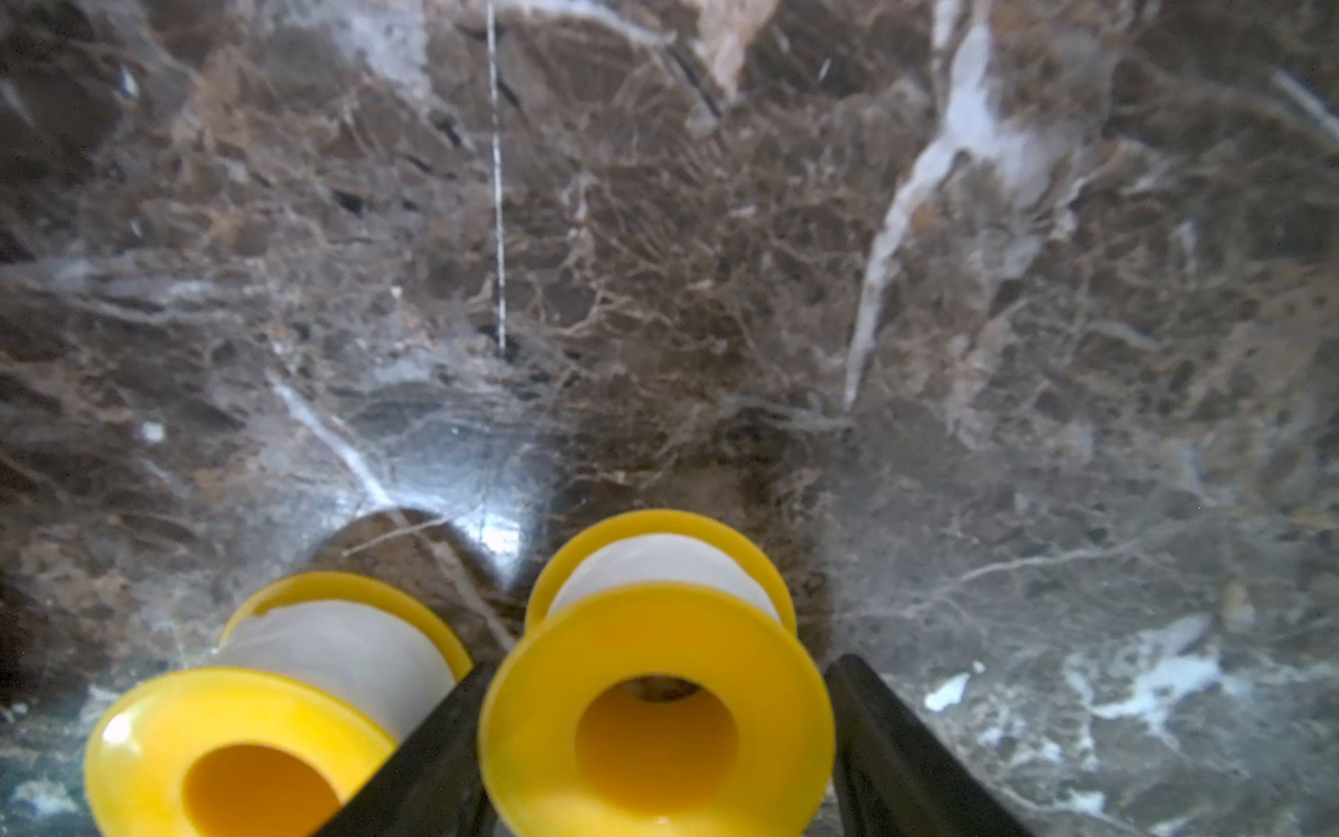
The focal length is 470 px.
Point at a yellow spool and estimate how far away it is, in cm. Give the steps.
Pixel: (551, 727)
Endpoints: (497, 673), (819, 673)
Apparent size = 819 - 497 = 322 px
Actual size ≈ 4.6 cm
Depth = focal length · actual size / apparent size = 470 · 4.6 / 322 = 6.7 cm
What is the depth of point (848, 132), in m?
0.08
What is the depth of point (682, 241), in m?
0.08
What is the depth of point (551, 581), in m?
0.09
